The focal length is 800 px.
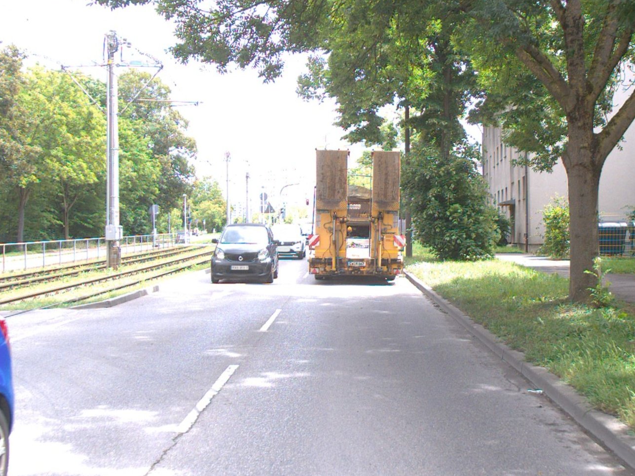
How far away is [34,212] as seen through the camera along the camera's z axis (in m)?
56.9

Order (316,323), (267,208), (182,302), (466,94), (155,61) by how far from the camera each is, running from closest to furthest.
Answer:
(316,323) < (182,302) < (155,61) < (466,94) < (267,208)

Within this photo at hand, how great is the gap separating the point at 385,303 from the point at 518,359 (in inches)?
288

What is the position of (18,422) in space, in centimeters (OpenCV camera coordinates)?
(-166, 98, 458)

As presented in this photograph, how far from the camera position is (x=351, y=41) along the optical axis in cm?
1730

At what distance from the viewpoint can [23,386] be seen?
4696 mm

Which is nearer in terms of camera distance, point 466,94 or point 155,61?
point 155,61

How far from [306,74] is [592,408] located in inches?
498

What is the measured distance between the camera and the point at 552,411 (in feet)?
21.9

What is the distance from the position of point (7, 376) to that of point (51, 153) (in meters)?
51.8

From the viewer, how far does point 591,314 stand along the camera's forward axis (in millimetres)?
11305

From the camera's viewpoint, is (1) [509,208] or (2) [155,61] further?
(1) [509,208]

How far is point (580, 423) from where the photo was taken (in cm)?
624

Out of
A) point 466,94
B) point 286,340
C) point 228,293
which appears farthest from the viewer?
point 466,94

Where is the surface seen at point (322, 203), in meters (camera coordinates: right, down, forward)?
(0.13, -0.85, 20.66)

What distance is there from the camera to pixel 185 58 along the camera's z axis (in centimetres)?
1352

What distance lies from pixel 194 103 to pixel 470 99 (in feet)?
33.1

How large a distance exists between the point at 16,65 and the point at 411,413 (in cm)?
4400

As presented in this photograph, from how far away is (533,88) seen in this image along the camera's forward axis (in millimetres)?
28898

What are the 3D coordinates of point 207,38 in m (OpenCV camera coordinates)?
(-1.87, -3.24, 13.65)

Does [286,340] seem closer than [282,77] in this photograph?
Yes

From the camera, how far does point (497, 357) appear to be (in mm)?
9447

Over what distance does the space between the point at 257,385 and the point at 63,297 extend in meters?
11.3
